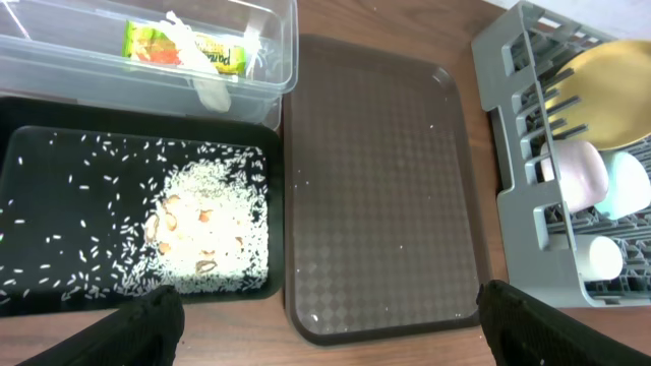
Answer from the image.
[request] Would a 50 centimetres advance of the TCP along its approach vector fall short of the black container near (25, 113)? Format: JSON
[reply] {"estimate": false}
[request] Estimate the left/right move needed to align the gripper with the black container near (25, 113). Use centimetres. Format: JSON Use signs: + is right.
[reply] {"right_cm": -28.3}
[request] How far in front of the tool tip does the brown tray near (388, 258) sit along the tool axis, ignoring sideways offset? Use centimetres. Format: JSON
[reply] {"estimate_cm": 26.8}
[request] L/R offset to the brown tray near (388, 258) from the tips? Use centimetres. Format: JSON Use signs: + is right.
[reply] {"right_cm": 7.7}
